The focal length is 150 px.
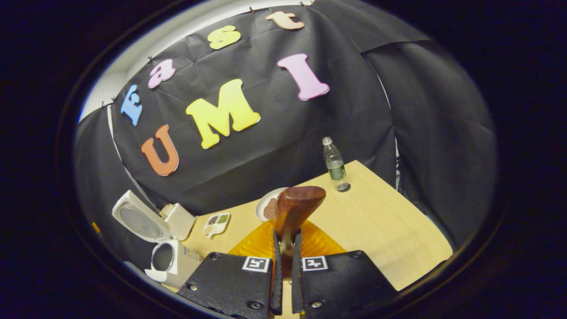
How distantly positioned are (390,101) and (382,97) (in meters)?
0.06

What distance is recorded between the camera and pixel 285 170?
2.419 ft

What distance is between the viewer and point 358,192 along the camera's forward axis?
442mm

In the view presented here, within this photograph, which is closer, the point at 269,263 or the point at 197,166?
the point at 269,263

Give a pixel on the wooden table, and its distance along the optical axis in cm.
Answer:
(389, 230), 25.1 cm

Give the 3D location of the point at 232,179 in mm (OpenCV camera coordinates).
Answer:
(-277, 105, 727)

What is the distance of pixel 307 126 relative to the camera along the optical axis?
2.204ft

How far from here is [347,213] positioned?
385 millimetres

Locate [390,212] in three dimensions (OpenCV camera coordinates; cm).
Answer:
(30.7, 16.3, 30.0)

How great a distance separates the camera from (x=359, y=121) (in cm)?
67.6

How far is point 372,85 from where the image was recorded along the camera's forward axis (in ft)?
1.95

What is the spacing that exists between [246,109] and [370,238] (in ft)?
2.48

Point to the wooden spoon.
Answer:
[296, 208]

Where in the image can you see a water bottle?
[332,160]

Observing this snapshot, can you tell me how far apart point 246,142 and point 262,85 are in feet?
1.11

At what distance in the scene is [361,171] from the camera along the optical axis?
1.754 feet

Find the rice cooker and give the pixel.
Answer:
(171, 264)

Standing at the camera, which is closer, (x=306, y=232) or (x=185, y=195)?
(x=306, y=232)

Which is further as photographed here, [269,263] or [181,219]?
[181,219]

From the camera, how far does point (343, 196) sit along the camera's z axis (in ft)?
1.51

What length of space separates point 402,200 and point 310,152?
50.3 cm
